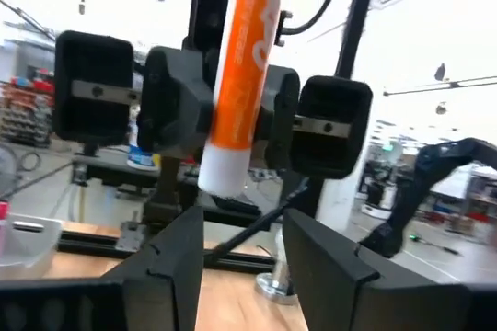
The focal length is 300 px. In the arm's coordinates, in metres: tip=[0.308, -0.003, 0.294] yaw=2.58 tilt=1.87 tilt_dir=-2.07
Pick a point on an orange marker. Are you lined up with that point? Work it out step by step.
Orange marker: at (252, 14)
Spot straight below the gripper: (247, 220)
Offset right in the image ~ -0.013 m
Offset up in the image ~ -0.014 m, after correcting for the viewing angle (in raw pixels, the point is above the landing spot)
Image right, in the arm's axes = (cos(yaw), sin(yaw)) = (cos(2.58), sin(2.58)) = (-0.846, 0.533)
Image up, in the arm's axes = (-sin(yaw), cos(yaw)) = (-0.533, -0.846)
Move = offset right * image right + offset up * image up = -0.013 * (-0.846, 0.533) + (-0.014) * (-0.533, -0.846) = (0.018, 0.005) m
Target = tip + move = (0.308, -0.003) + (0.018, 0.005) = (0.326, 0.002) m
Length of the move = sqrt(0.018**2 + 0.005**2) = 0.019 m
Lined up (within 0.02 m)? 0.019 < 0.02, so yes
